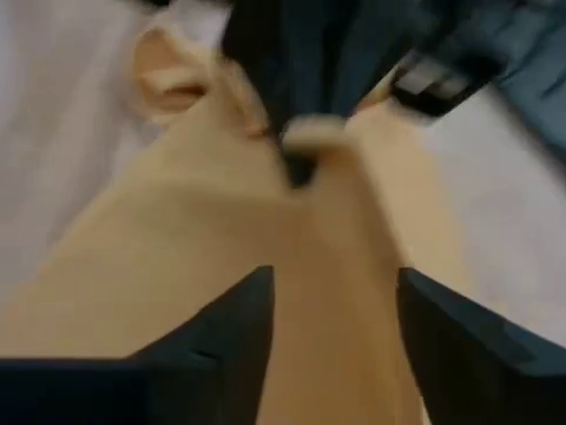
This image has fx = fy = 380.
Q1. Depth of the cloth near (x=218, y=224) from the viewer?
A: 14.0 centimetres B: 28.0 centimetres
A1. B

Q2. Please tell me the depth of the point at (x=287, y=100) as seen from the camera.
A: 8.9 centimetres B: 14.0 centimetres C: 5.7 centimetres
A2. B

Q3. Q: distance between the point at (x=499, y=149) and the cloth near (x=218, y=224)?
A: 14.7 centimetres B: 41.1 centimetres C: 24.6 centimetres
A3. B

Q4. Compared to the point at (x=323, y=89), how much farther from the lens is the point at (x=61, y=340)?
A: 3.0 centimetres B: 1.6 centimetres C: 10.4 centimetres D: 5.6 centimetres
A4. D

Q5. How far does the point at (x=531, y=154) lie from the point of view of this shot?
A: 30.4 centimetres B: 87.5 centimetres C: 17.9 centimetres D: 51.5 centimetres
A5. D

